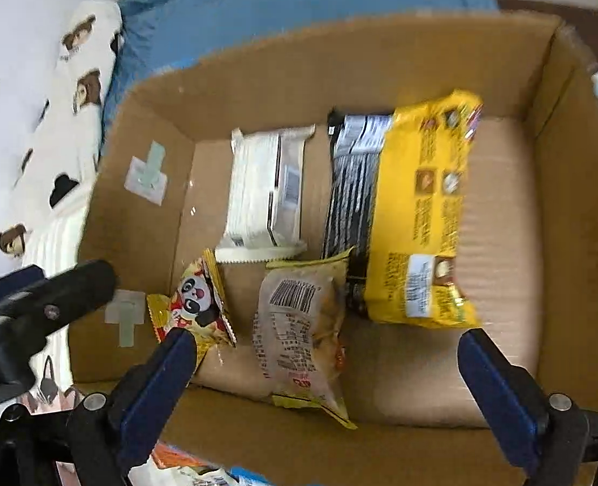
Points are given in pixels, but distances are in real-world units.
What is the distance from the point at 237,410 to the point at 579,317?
9.79 inches

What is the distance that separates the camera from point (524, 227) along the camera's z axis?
20.6 centimetres

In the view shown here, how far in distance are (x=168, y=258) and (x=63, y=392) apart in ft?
0.838

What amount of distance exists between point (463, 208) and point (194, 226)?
0.806 ft

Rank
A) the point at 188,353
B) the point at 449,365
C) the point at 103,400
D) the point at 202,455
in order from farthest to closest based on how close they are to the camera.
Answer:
the point at 449,365, the point at 202,455, the point at 188,353, the point at 103,400

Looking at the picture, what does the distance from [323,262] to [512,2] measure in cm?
179.0

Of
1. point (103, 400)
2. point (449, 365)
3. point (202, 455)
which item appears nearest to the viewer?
point (103, 400)

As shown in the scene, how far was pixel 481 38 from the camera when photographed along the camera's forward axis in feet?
0.515

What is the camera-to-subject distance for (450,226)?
0.190m

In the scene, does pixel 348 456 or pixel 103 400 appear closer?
pixel 103 400

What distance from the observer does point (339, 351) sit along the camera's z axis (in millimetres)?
218

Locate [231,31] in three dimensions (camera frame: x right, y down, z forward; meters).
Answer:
(-0.248, -0.727, 0.964)

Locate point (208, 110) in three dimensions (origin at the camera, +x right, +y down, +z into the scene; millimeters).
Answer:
(-86, -121, 281)

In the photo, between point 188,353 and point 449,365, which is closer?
point 188,353

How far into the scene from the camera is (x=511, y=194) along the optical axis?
0.699ft

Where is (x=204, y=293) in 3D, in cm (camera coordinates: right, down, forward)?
(-7.2, 3.8, 24.4)

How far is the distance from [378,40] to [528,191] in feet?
0.520

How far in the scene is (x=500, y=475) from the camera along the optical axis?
0.376 feet

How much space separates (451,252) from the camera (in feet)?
0.610

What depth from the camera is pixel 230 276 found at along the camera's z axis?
28.6 centimetres

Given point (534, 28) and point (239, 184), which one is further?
point (239, 184)

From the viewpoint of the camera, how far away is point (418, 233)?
19.8 centimetres

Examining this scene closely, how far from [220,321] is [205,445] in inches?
3.77
